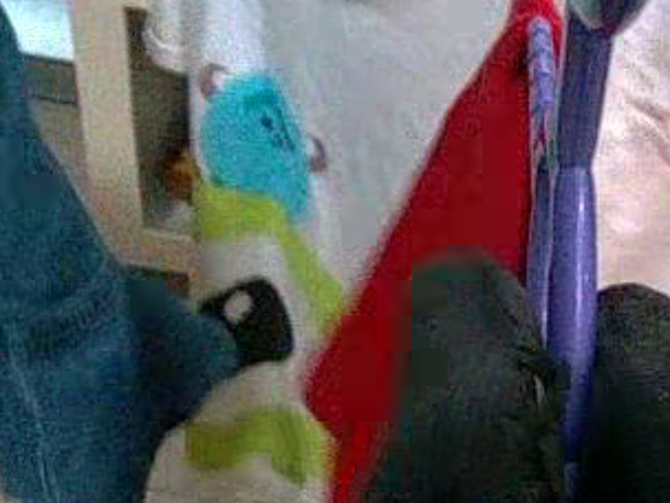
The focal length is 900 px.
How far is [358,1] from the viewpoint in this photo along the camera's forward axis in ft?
1.275

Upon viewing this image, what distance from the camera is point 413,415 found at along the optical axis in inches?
2.71

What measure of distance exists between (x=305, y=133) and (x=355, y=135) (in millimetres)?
47

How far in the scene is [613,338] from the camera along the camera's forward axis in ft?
0.261

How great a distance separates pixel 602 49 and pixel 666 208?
9.47 inches

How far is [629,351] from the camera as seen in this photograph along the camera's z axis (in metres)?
0.076

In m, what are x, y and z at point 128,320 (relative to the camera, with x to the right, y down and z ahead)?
(-0.088, 0.030, 0.406)

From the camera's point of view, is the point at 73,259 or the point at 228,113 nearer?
the point at 73,259

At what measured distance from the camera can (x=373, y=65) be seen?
1.292 ft

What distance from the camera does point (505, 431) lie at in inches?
2.52

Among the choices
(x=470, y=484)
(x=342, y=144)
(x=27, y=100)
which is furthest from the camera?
(x=342, y=144)

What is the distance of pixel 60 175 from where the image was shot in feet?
1.180

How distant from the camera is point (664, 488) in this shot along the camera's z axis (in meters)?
0.062

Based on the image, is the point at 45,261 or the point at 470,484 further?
the point at 45,261

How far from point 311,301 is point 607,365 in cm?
45.3

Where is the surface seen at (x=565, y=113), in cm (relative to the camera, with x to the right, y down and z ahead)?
(2.2, -1.3, 8.4)
